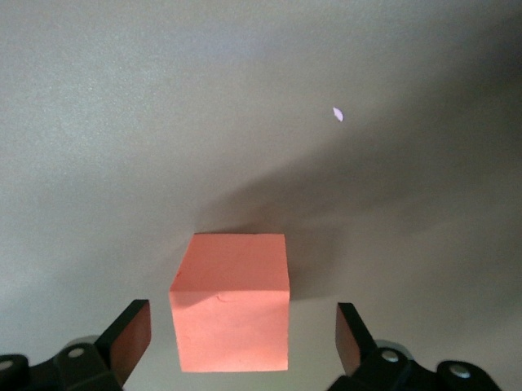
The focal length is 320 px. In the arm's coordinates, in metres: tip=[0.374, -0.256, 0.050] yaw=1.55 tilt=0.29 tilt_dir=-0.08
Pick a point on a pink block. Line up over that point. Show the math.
Pink block: at (229, 295)
Spot straight below the gripper: (244, 315)
Error right in the picture ≈ -0.007 m
Error up in the picture ≈ 0.013 m
Picture right, in the arm's axes = (cos(yaw), sin(yaw)) = (cos(1.55), sin(1.55)) = (0.021, 1.000)
Picture up, in the arm's axes = (-sin(yaw), cos(yaw)) = (-1.000, 0.021)
Move = error right * picture right + error up * picture up = -0.007 * (0.021, 1.000) + 0.013 * (-1.000, 0.021) = (-0.013, -0.007) m
New position = tip + move = (0.374, -0.256) + (-0.013, -0.007) = (0.361, -0.263) m
Length of the move = sqrt((-0.013)^2 + (-0.007)^2) = 0.015 m
Lined up before the move (within 0.02 m)? 0.015 < 0.02, so yes
